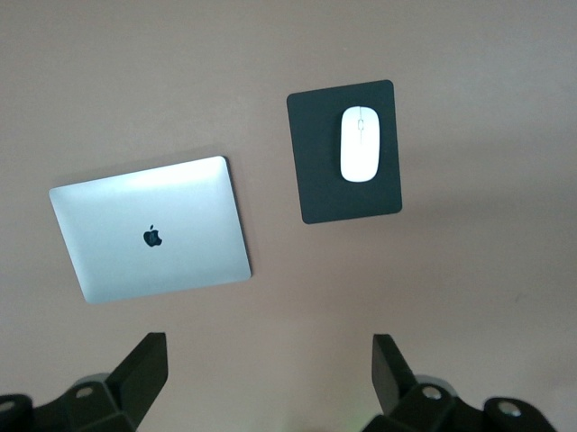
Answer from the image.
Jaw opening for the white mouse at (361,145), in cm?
5.7 centimeters
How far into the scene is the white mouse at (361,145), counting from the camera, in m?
0.524 meters
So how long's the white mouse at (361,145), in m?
0.113 meters
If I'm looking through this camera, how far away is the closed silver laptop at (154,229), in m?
0.583 meters
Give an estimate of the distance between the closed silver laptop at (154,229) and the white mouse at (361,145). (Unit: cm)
36.2 centimeters
